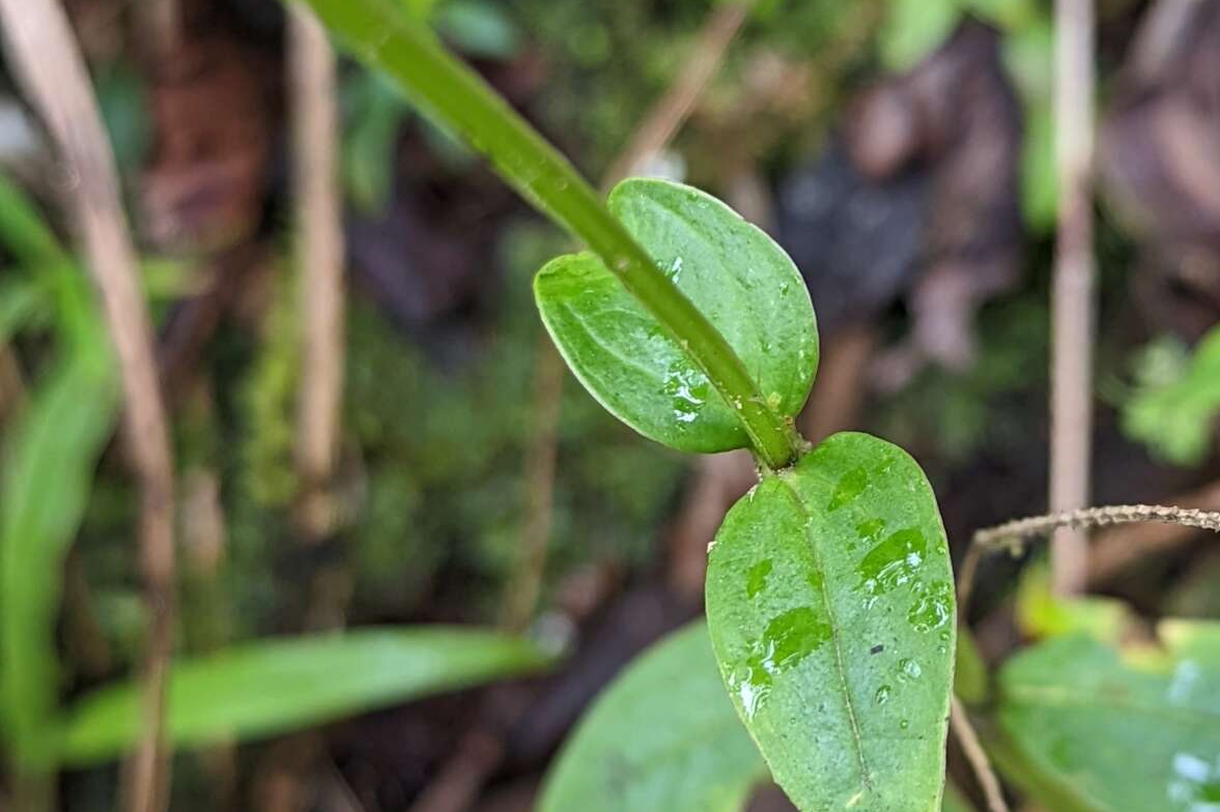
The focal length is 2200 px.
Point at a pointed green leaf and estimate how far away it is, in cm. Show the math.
Position in the image: (291, 685)
Edges: (54, 731), (542, 647)
Size in pixels = √((542 - 54)² + (731 - 647)²) = 495 px
Actual size ≈ 6.4 cm
Depth = focal length · actual size / size in pixels = 2200 · 6.4 / 495 = 28.4 cm
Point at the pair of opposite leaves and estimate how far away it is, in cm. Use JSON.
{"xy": [790, 541], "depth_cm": 16.8}
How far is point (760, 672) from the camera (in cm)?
16.5
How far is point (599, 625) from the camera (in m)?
0.300
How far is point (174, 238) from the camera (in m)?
0.300
